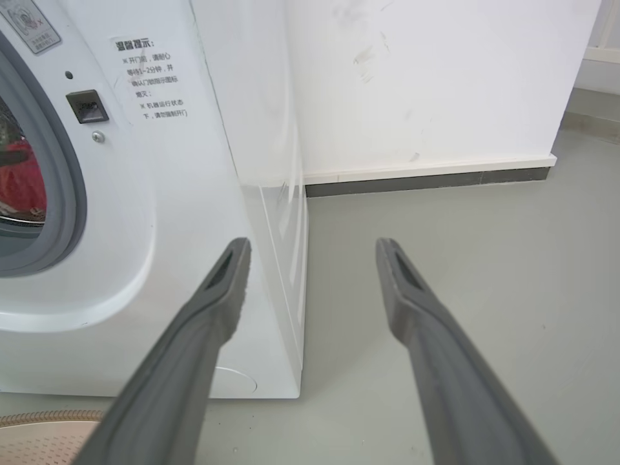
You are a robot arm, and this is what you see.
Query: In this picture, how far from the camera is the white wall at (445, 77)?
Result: 72.9 centimetres.
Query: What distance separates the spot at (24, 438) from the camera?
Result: 39.1 centimetres.
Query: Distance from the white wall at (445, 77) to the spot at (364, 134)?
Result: 22.4 centimetres.
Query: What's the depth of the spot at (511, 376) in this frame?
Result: 50.5 centimetres.
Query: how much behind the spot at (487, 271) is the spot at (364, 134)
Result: 15.6 centimetres.
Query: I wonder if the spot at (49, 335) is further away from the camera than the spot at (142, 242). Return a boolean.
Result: True
